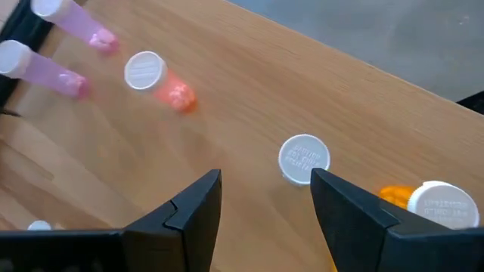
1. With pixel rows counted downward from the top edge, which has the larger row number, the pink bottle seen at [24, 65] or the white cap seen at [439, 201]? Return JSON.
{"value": "the white cap"}
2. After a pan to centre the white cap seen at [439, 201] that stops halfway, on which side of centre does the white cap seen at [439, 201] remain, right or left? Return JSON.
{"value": "right"}
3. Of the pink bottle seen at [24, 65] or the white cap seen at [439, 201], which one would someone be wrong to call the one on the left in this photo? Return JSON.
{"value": "the white cap"}
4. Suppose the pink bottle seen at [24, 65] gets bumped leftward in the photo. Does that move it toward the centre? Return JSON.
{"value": "no"}
